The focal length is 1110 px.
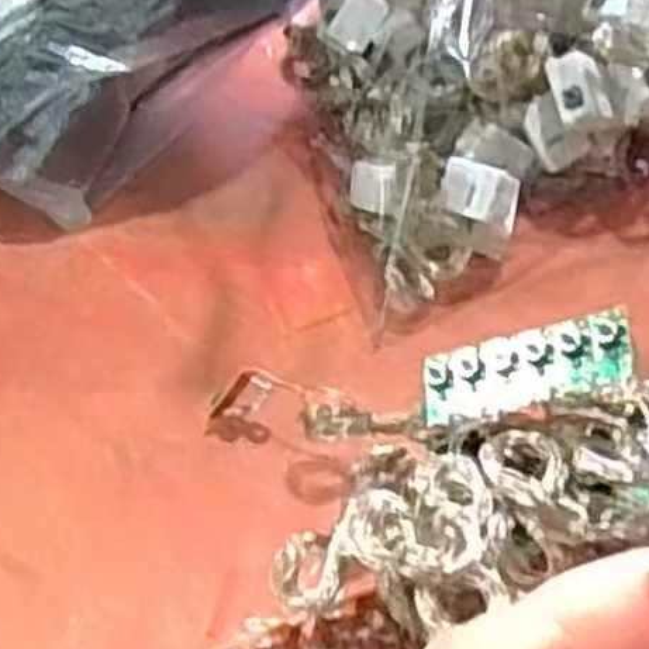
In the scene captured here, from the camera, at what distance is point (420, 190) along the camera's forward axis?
0.403 m

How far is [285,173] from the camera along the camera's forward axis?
458mm

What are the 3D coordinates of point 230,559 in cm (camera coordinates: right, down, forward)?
(-2.9, 7.0, 34.0)

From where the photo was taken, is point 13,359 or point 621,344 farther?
point 13,359

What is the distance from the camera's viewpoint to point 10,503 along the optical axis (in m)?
0.356

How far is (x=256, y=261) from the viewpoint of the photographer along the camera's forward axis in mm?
422

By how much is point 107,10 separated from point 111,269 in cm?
9.9

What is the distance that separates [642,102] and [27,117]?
0.229m

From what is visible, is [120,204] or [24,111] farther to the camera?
[120,204]

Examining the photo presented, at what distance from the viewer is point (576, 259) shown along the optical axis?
421 millimetres

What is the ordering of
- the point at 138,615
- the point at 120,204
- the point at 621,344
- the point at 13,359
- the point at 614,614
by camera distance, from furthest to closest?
the point at 120,204
the point at 13,359
the point at 138,615
the point at 621,344
the point at 614,614

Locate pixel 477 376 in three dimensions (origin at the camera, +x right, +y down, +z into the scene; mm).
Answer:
(42, 14, 314)

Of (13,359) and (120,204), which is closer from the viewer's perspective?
(13,359)

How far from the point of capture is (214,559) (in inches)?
13.40

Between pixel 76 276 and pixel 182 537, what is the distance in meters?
0.124

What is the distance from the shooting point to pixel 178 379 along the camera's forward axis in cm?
38.8

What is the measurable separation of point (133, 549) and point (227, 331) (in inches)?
3.56

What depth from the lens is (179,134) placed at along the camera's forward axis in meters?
0.465

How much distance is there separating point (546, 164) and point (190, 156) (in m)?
0.150

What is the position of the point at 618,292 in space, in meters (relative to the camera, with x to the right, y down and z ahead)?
(0.106, -0.012, 0.411)

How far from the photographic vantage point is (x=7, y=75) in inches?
16.26

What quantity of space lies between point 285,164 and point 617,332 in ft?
0.669

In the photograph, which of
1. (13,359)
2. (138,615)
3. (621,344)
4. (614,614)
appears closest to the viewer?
(614,614)
